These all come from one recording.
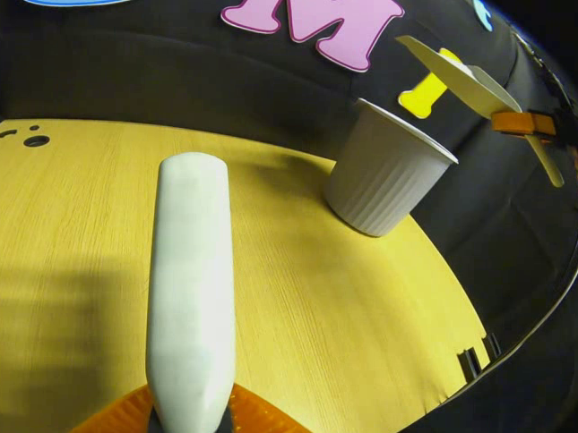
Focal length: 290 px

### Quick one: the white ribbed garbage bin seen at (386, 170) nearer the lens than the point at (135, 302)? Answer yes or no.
No

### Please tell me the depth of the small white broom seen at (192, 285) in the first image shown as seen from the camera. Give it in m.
0.105 meters

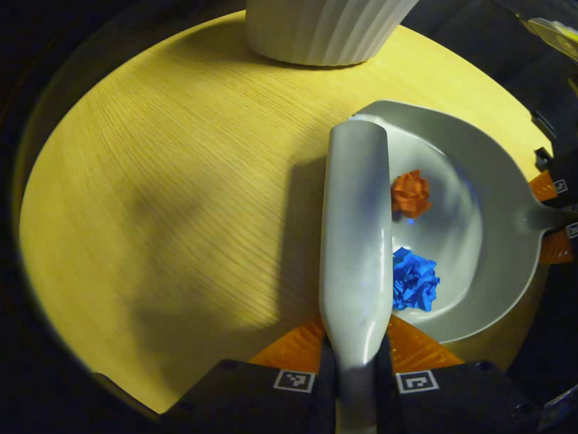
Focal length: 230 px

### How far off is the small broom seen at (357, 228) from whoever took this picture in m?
0.111 meters

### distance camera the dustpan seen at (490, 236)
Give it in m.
0.144 meters

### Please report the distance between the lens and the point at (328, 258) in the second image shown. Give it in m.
0.111 meters

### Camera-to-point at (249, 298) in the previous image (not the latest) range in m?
0.312 meters

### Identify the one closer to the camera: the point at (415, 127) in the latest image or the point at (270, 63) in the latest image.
The point at (415, 127) in the latest image

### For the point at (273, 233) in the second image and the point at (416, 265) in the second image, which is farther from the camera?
The point at (273, 233) in the second image

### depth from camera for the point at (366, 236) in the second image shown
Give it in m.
0.109 meters

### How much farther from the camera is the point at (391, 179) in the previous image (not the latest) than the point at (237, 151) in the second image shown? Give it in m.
0.303 meters

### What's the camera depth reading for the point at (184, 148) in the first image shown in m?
0.530 meters

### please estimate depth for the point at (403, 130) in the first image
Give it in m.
0.428 meters

